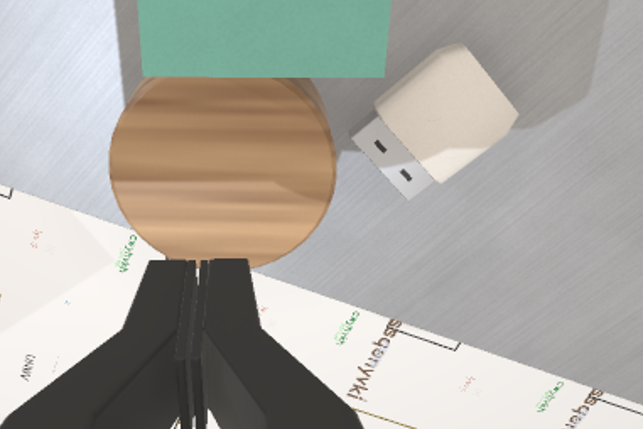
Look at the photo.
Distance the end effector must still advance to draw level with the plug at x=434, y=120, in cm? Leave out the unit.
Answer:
7.2
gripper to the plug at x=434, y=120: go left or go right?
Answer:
right
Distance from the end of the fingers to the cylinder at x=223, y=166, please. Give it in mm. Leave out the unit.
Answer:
58
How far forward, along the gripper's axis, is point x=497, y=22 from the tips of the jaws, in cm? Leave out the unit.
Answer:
8.2
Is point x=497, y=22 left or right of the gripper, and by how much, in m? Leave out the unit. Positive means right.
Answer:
0.078
